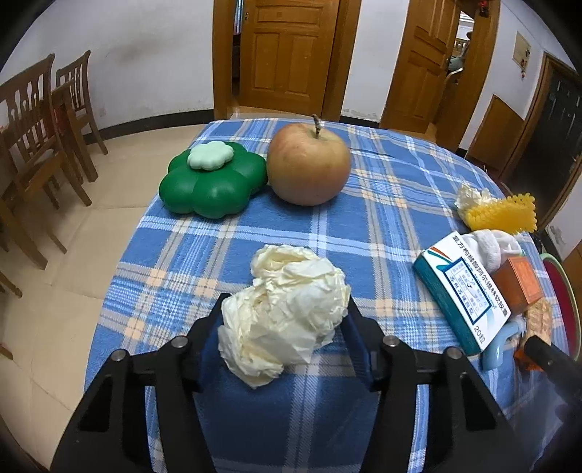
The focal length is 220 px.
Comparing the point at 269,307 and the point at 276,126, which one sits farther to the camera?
the point at 276,126

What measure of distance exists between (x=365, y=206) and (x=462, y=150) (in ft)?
8.289

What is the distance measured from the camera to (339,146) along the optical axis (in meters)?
0.155

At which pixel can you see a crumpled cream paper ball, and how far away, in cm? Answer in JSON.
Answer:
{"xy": [287, 309], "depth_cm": 8.6}

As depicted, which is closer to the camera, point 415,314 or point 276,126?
point 415,314

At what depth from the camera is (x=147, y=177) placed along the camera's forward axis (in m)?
1.088

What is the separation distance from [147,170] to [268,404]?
4.720 ft

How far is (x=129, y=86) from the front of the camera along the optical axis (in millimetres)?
1135

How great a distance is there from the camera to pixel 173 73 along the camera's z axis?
1.154m

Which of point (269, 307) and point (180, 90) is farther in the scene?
point (180, 90)

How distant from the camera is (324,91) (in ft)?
5.070

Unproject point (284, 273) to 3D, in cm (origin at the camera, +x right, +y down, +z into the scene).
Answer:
(-0.1, 1.4, 9.7)

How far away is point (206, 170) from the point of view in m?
0.162

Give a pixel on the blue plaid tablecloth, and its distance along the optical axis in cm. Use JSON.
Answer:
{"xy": [382, 226], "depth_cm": 17.9}

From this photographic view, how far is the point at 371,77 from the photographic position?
4.154 ft

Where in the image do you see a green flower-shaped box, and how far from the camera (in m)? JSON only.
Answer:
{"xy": [211, 182], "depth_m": 0.155}

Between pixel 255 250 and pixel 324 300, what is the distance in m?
0.075

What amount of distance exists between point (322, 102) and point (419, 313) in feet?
6.365

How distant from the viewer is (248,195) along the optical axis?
169mm

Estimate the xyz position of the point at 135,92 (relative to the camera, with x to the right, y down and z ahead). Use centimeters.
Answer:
(-123.9, -120.2, 119.4)

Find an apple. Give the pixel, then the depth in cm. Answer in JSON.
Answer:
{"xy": [308, 164], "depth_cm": 14.4}
